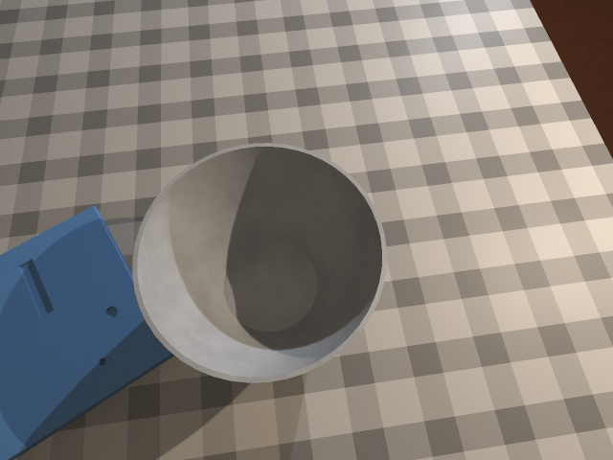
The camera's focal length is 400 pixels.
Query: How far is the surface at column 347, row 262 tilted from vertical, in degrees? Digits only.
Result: 27
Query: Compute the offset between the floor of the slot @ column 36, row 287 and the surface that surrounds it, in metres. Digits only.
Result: 0.003
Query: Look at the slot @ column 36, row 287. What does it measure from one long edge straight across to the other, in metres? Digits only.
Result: 0.012
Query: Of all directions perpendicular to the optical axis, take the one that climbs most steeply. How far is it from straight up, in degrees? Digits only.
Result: 67
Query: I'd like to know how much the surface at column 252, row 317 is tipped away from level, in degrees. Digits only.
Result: 0
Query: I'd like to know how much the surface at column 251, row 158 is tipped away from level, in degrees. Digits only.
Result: 76
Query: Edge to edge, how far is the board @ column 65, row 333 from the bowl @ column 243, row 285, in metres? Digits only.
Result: 0.041
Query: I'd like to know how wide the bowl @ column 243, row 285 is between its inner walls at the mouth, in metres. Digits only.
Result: 0.162
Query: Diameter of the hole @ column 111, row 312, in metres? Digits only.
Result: 0.010
